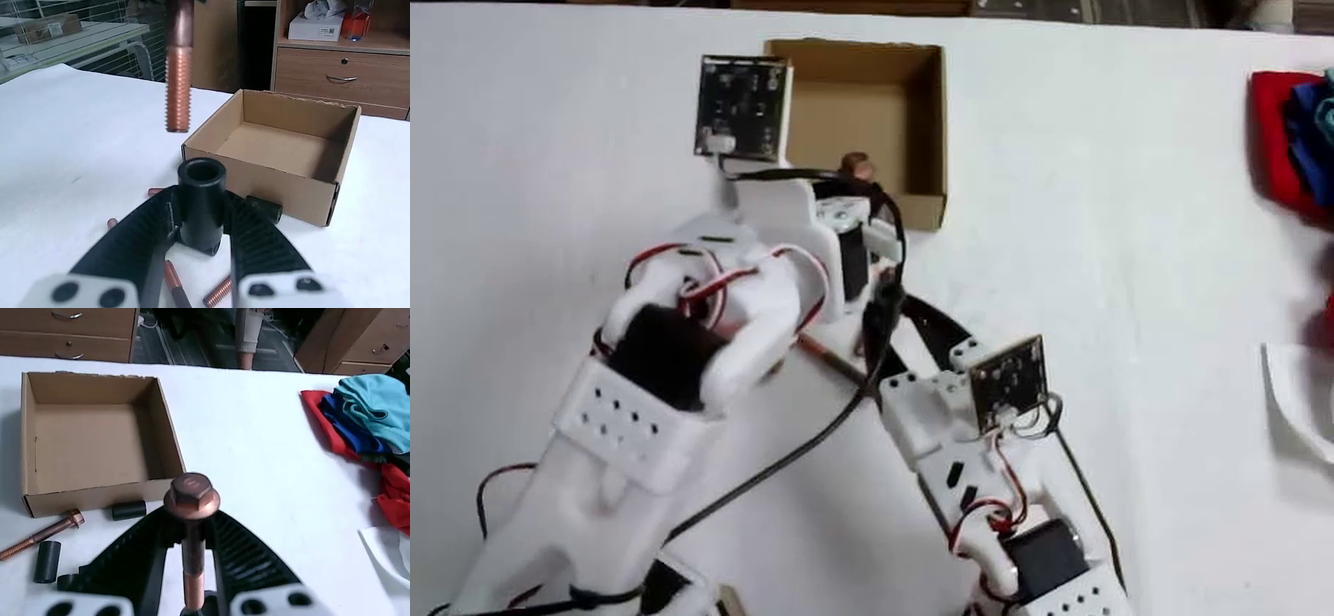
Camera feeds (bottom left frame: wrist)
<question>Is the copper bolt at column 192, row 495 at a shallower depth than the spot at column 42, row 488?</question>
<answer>yes</answer>
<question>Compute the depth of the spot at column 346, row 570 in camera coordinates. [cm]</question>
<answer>36.3</answer>
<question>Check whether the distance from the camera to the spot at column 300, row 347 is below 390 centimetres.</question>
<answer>yes</answer>
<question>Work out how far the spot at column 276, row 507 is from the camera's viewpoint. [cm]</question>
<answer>38.2</answer>
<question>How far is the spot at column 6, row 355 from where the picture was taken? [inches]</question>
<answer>42.1</answer>
